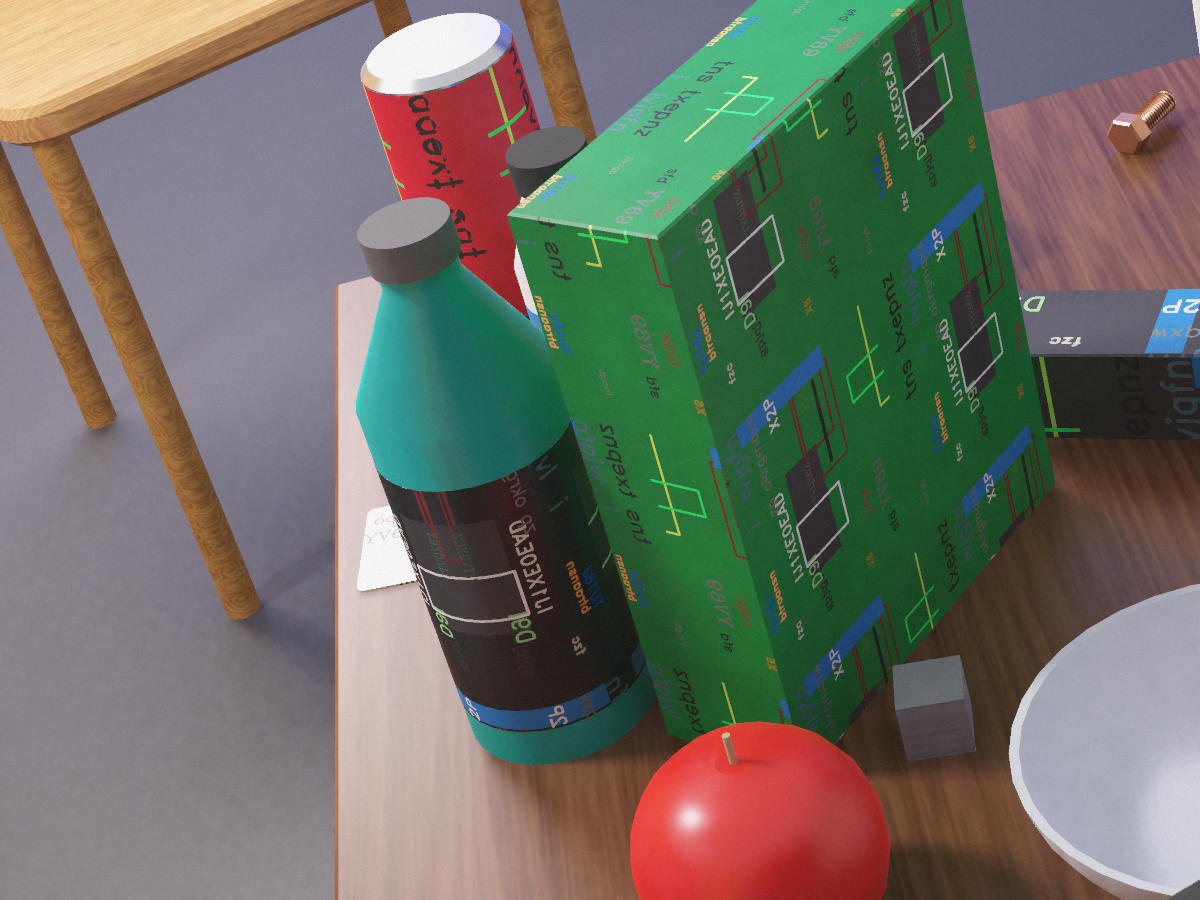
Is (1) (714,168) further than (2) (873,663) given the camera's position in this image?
No

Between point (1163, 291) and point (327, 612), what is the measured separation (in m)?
1.186

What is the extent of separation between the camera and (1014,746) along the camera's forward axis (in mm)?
794

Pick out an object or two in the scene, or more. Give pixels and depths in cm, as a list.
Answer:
- can [456,130]: 109.3 cm
- bottle [494,501]: 84.0 cm

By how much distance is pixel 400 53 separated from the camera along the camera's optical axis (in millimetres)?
1109

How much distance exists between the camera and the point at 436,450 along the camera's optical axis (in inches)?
32.64

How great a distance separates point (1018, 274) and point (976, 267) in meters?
0.197

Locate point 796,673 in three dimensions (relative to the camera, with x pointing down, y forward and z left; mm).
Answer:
(71, 845, -63)

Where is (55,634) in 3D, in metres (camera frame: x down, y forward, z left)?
(0.149, 2.139, 0.439)

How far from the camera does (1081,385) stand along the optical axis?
3.153 feet

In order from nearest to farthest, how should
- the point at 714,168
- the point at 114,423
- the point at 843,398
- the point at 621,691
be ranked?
the point at 714,168 → the point at 843,398 → the point at 621,691 → the point at 114,423

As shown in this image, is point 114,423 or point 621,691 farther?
point 114,423

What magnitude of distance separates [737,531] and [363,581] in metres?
0.249

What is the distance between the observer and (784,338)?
807 millimetres

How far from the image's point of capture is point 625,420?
31.82 inches

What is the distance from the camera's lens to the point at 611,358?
2.606 feet

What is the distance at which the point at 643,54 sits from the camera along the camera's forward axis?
9.008ft

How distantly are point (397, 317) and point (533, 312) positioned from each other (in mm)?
156
